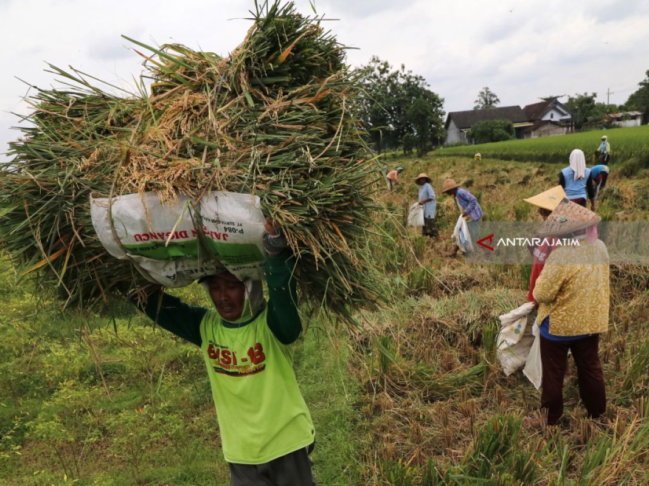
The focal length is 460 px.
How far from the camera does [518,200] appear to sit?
9.47 m

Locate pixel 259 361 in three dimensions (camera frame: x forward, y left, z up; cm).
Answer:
(191, 27, -49)

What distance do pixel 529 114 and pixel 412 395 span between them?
6994cm

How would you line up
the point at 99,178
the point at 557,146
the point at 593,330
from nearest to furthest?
the point at 99,178 < the point at 593,330 < the point at 557,146

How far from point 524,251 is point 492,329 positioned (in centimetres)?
269

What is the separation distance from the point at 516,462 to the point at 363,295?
140cm

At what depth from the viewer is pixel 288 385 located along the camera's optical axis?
6.43 feet

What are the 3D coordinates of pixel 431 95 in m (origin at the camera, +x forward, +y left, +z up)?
(39.99, -9.37, 12.90)

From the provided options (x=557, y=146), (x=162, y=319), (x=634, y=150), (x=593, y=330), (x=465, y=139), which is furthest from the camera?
(x=465, y=139)

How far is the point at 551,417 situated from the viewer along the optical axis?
10.0 feet

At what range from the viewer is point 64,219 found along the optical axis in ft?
5.63

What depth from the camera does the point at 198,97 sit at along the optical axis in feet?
5.70

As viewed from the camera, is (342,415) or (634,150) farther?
(634,150)

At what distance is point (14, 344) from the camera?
4234 millimetres

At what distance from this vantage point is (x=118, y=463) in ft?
10.2

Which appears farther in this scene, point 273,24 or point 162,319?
point 162,319

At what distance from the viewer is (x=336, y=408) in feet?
11.4

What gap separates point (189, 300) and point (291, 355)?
3.74 metres

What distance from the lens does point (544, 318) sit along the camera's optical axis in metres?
2.99

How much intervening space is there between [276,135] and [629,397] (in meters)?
3.17

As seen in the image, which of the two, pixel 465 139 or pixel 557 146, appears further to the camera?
pixel 465 139

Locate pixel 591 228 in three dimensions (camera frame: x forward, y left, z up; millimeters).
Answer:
(2923, -1728, 92)

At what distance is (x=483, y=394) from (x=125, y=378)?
3154 millimetres
